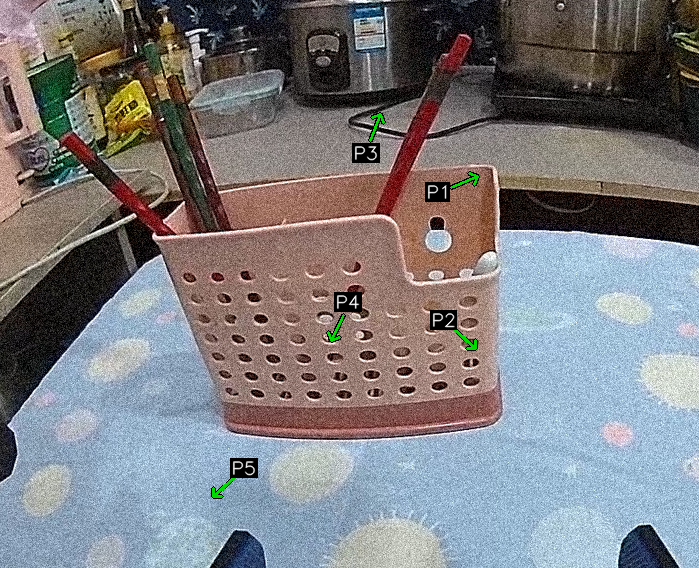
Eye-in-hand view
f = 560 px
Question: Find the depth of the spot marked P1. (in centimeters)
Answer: About 30.8 centimetres.

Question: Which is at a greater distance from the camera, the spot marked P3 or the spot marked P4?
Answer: The spot marked P3.

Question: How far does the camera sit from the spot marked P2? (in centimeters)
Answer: About 30.6 centimetres.

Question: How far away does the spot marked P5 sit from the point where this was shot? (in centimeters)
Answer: About 31.9 centimetres.

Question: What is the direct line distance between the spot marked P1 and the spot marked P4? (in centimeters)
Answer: About 12.4 centimetres.

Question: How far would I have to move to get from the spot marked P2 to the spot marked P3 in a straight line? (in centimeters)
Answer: About 62.6 centimetres.

